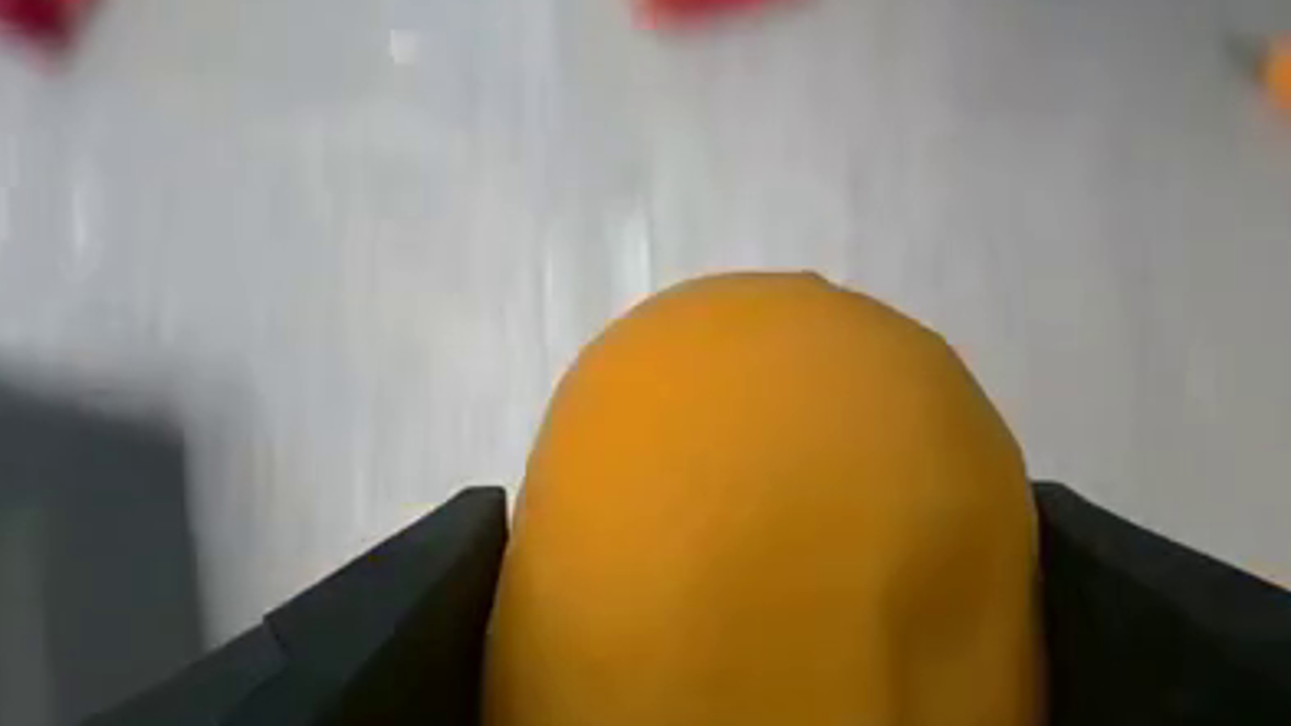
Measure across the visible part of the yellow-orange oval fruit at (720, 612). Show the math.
Physical size: about 4.5 cm
Opposite edges: (497, 612), (1036, 612)
Size in the image = 1036 - 497 = 539 px
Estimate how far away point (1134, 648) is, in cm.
8.1
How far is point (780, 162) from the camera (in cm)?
34.0
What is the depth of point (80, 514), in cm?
36.6
